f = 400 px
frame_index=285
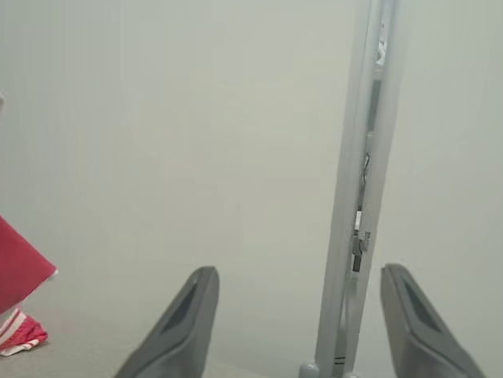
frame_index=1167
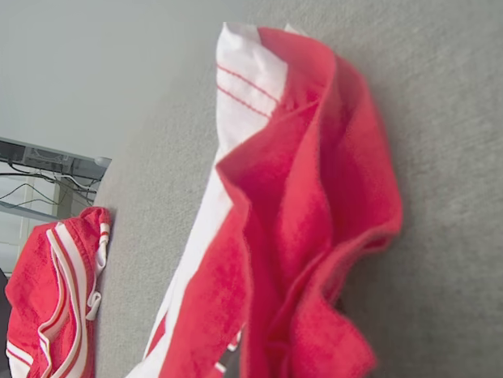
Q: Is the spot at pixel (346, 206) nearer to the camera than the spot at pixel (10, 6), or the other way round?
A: the spot at pixel (346, 206)
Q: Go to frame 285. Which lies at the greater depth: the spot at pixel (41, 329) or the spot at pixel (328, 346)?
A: the spot at pixel (328, 346)
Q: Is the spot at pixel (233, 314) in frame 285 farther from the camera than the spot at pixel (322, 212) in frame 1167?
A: yes
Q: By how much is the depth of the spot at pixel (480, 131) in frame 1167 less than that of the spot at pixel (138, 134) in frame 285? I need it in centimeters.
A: 75.6 cm
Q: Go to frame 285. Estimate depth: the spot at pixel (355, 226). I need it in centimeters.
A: 62.5 cm
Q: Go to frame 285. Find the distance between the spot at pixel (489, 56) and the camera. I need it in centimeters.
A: 51.5 cm
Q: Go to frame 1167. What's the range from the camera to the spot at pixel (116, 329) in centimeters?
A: 26.4 cm
